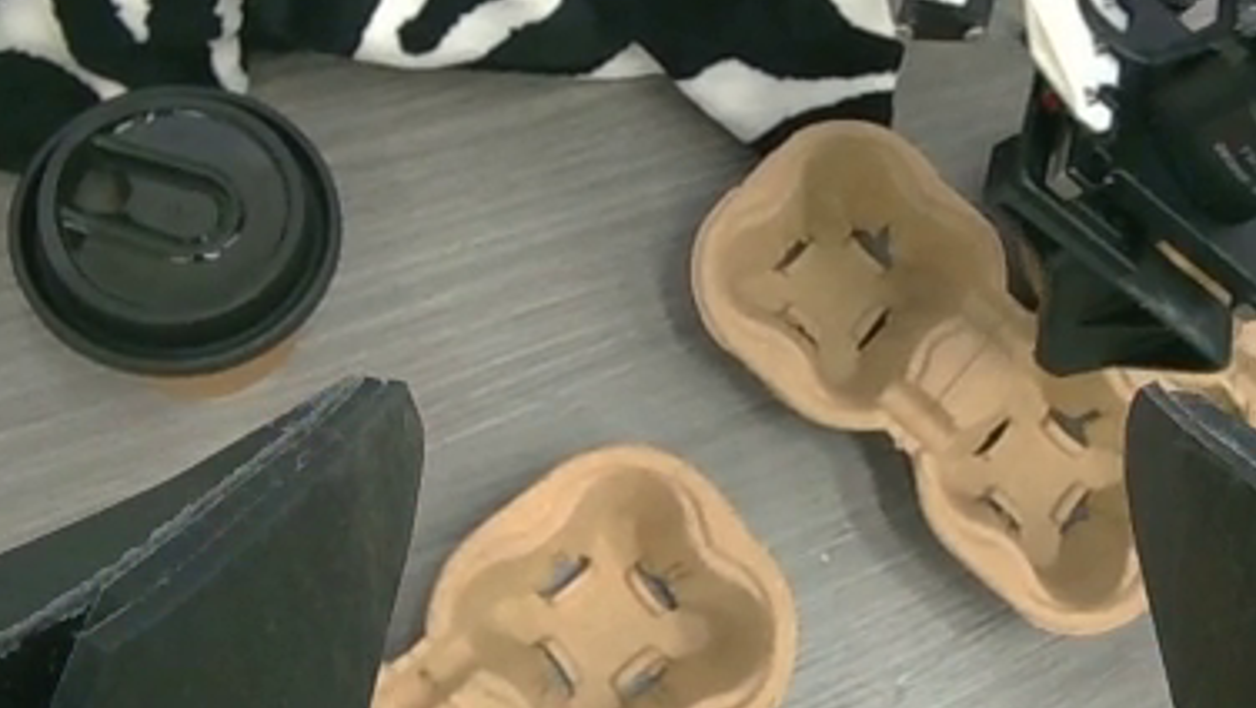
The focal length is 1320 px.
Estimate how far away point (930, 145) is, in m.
0.573
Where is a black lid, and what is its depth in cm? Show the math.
Position in the image: (175, 225)
Edges: (175, 88), (175, 372)
Size in pixels = 372 - 88 = 284 px
Actual size ≈ 8.2 cm
Distance from the camera = focal length * actual size / size in pixels = 1320 * 8.2 / 284 = 38.1 cm
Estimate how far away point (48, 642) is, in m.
0.075
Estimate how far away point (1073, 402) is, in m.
0.528
